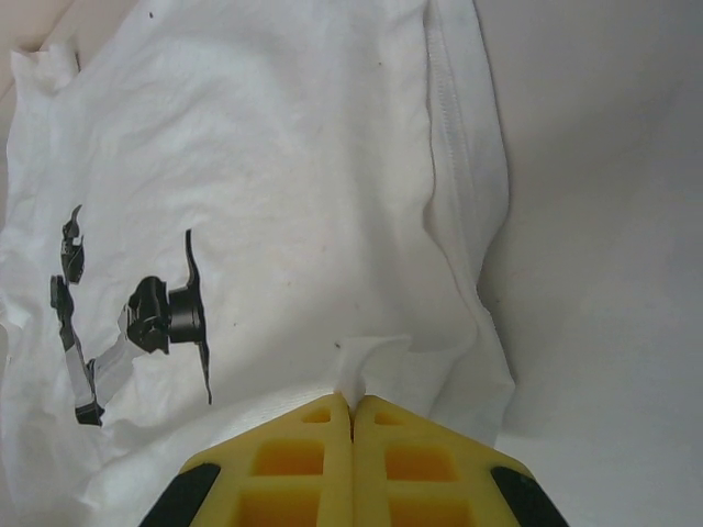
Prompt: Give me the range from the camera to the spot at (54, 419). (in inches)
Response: 18.1 inches.

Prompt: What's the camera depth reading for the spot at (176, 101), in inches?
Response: 12.6 inches.

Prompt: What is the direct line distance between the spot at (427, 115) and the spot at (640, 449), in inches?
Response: 5.8 inches.

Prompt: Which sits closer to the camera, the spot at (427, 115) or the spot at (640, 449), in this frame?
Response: The spot at (640, 449).

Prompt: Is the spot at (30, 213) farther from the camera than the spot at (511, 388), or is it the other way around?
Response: The spot at (30, 213).

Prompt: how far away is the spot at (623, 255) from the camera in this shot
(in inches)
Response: 5.6 inches.

